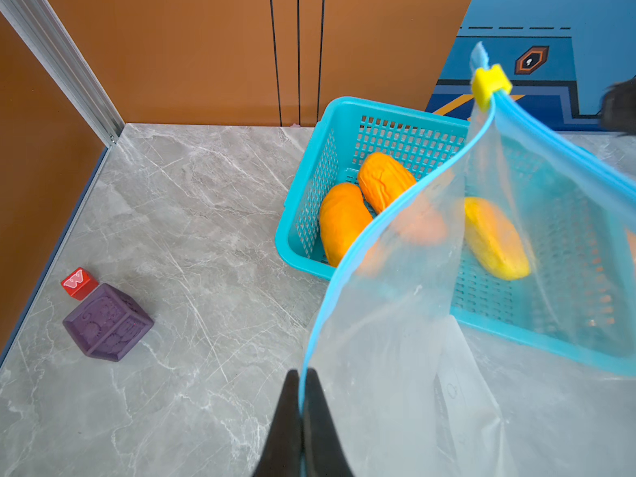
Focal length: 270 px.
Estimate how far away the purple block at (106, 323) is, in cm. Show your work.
Actual size: about 7.6 cm
Endpoints: (82, 300), (131, 348)
Size in pixels = sqrt((131 - 82)^2 + (348 - 300)^2) = 69 px
Depth = focal length * actual size / size in pixels = 270 * 7.6 / 69 = 29.7 cm
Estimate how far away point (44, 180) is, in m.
0.424
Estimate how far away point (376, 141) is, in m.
0.424
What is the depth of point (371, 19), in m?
0.395
